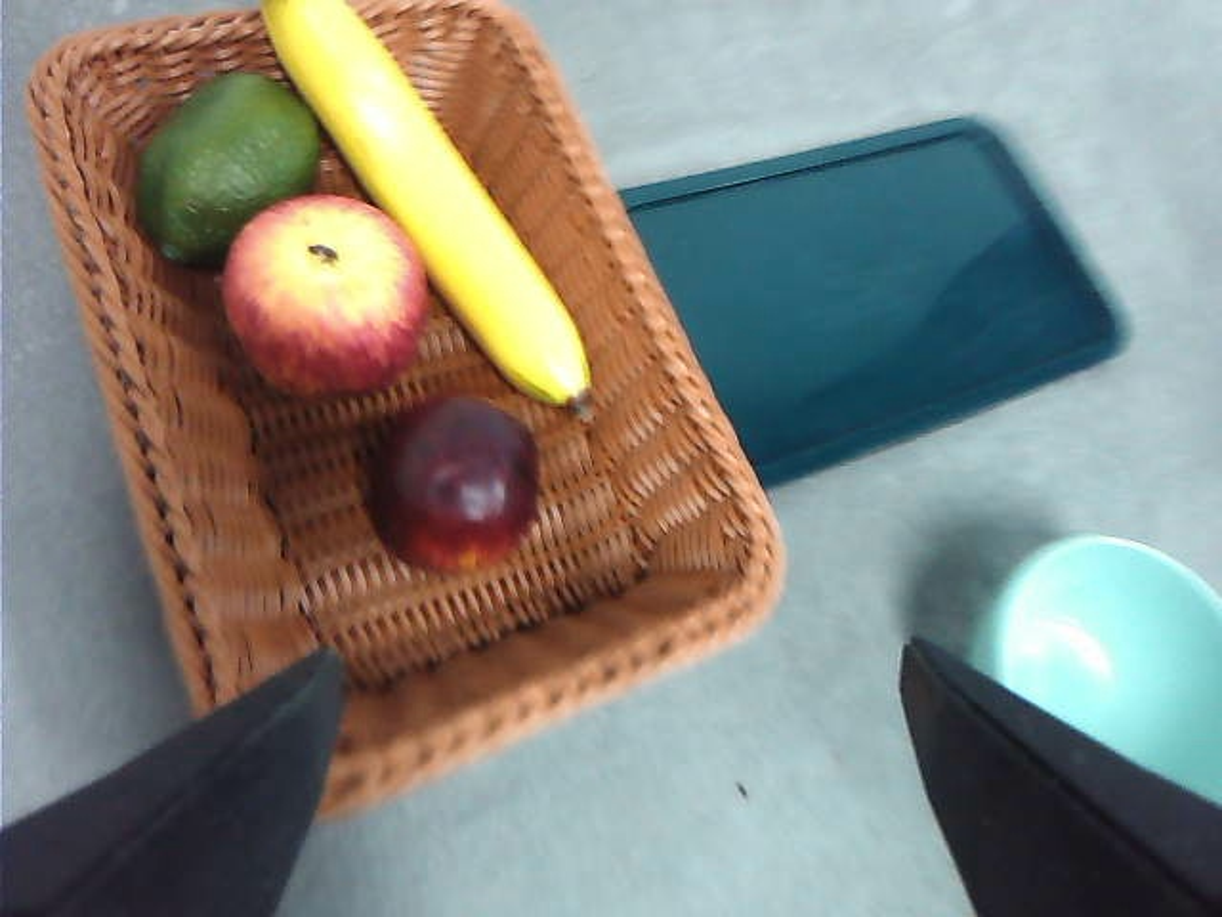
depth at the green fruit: 313 mm
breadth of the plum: 56 mm
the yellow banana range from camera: 336 mm
